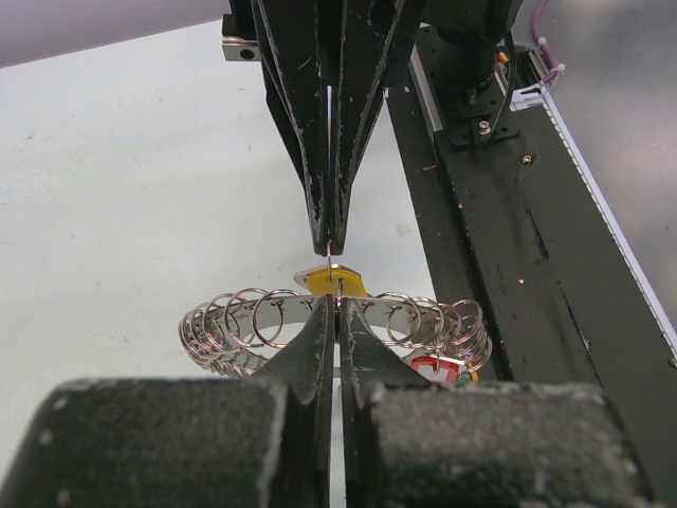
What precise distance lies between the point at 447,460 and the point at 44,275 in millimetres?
512

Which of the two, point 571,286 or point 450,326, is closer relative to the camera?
point 450,326

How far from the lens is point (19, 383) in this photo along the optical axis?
0.376 metres

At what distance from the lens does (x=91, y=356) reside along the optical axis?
1.242 feet

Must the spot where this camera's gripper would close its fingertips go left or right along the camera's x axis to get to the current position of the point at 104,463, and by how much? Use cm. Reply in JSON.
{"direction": "left", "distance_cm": 1.6}

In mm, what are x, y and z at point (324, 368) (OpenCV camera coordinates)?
(-4, 23, 87)

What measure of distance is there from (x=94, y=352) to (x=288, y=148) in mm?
320

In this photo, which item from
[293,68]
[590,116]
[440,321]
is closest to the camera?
[293,68]

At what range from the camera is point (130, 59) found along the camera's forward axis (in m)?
0.595

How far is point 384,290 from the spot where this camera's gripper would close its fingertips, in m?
0.222

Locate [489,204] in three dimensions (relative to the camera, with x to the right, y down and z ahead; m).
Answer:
(0.138, -0.049, 0.388)

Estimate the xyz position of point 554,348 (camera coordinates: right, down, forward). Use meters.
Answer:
(0.165, 0.071, 0.318)

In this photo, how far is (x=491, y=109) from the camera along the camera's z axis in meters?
0.430

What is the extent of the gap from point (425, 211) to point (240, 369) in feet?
0.927

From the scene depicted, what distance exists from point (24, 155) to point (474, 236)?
56.3cm

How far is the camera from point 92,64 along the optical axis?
1.983 ft

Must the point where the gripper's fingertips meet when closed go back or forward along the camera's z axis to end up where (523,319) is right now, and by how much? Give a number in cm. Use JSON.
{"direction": "forward", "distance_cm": 18.4}

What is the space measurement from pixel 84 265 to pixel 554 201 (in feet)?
1.552

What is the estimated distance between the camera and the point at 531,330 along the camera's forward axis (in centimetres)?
32.8

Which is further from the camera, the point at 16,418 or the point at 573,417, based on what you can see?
the point at 16,418

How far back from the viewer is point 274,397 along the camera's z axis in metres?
0.036

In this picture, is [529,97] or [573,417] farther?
[529,97]

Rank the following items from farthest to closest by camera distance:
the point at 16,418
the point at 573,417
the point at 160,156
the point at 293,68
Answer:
the point at 160,156 → the point at 16,418 → the point at 293,68 → the point at 573,417

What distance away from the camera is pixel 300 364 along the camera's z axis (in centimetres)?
8.6

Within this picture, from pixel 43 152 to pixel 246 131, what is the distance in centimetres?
27.3

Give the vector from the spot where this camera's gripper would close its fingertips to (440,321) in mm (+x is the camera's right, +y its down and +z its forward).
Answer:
(41, 8, 17)

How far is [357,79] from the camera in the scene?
13.2cm
